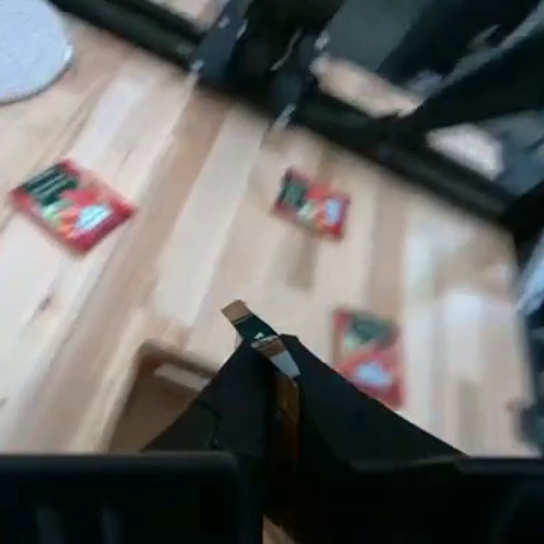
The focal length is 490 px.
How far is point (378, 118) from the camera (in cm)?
53.7
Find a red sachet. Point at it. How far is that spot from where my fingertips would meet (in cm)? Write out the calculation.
Where the fingertips would meet: pixel (272, 362), depth ≈ 11.0 cm
Red sachet: pixel (77, 209), depth ≈ 38.5 cm
Ahead = object depth - fingertip depth = 38.5 - 11.0 = 27.5 cm
Right of the fingertips ≈ -12.7 cm
Down from the fingertips ≈ -7.2 cm
Total distance = sqrt(ahead^2 + right^2 + down^2) = sqrt(27.5^2 + (-12.7)^2 + (-7.2)^2) = 31.1 cm
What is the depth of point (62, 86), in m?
0.460
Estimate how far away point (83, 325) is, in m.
0.341
